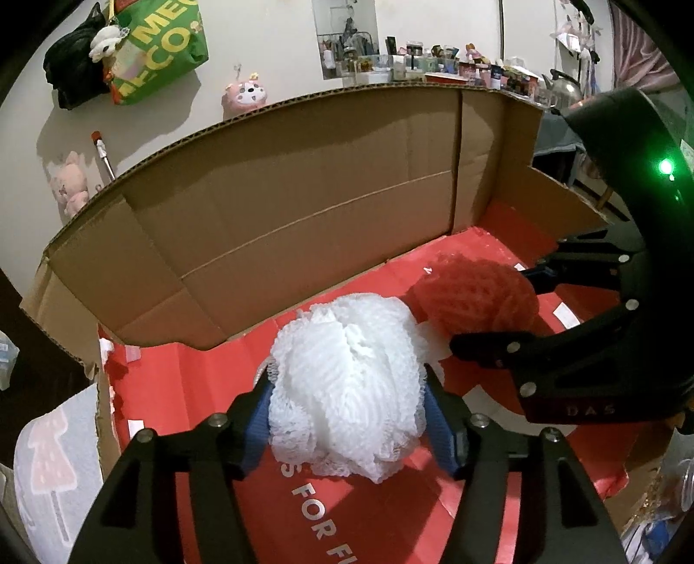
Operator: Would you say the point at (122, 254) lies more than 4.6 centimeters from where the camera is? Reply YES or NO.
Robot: YES.
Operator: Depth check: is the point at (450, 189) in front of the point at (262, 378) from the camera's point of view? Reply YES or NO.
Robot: NO.
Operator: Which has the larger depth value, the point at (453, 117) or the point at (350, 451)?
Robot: point at (453, 117)
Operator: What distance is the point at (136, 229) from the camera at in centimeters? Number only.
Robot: 10.1
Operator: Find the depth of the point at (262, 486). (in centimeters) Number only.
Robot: 12.1
